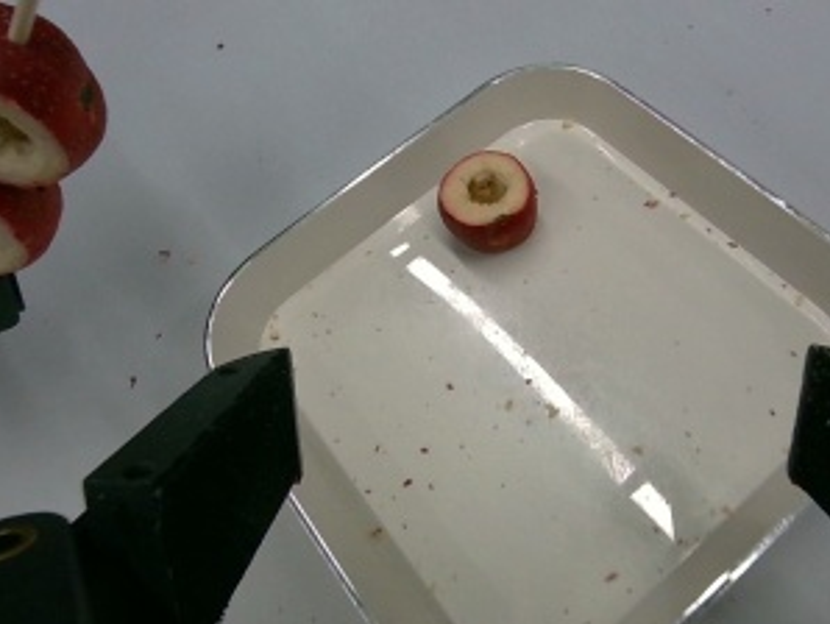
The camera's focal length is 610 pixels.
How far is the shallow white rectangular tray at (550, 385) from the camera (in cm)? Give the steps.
True span ≈ 15.0 cm
Opposite edges: (331, 561), (756, 184)
Span in pixels = √((756 − 331)² + (561 − 184)²) = 568 px
Distance from the camera = focal length × true span ÷ span in pixels = 610 × 15.0 ÷ 568 = 16.1 cm
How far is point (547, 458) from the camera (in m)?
0.162
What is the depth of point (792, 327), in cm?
16.7
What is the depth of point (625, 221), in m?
0.187
